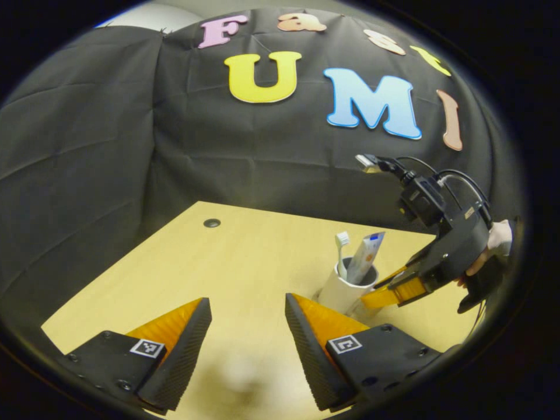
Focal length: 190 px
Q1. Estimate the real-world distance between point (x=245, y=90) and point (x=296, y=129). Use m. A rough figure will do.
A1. 0.30

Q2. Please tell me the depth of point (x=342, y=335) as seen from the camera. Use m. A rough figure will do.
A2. 0.08

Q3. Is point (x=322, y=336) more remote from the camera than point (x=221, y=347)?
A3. no

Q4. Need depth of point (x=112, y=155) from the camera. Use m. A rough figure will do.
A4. 0.57

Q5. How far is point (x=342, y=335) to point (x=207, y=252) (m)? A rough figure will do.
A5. 0.47

